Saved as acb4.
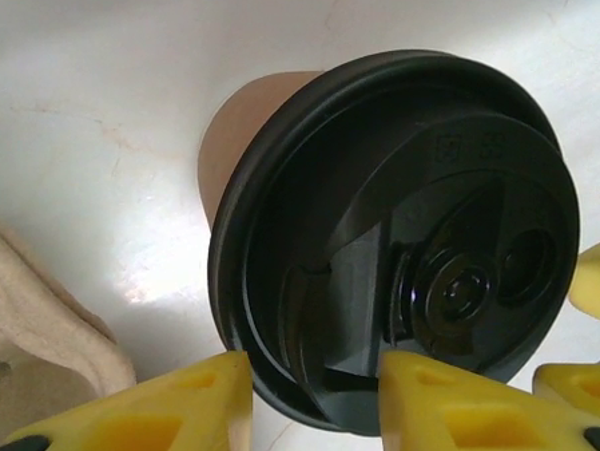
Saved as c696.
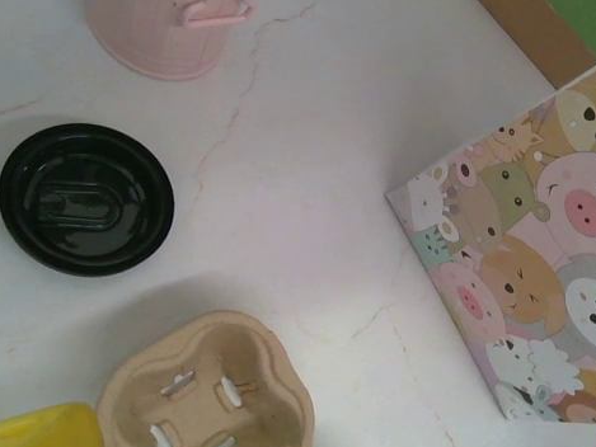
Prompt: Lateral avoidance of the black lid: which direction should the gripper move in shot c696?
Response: right

